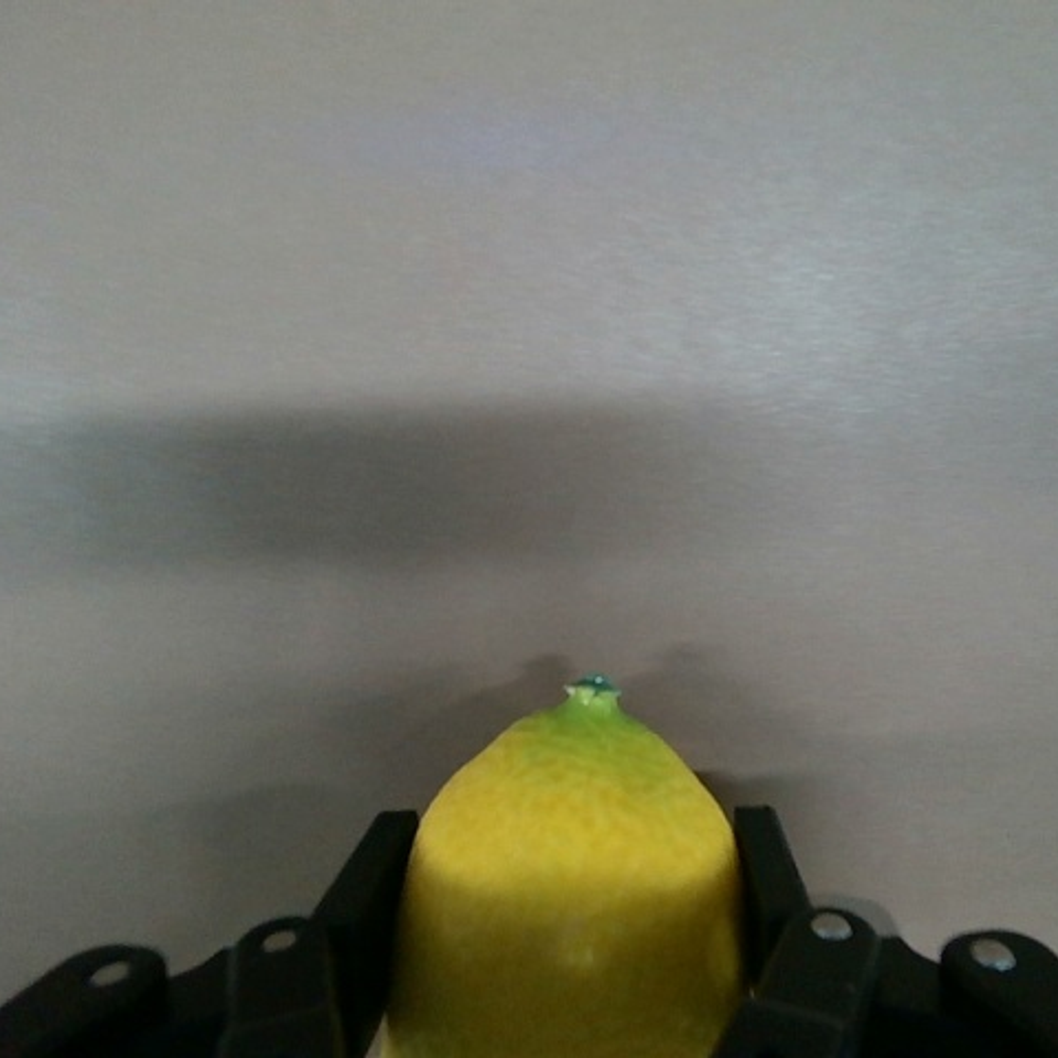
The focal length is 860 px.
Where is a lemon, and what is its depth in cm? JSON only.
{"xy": [571, 904], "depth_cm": 11.7}
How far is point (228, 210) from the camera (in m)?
0.15
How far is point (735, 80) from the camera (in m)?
0.15
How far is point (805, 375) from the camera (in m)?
0.16
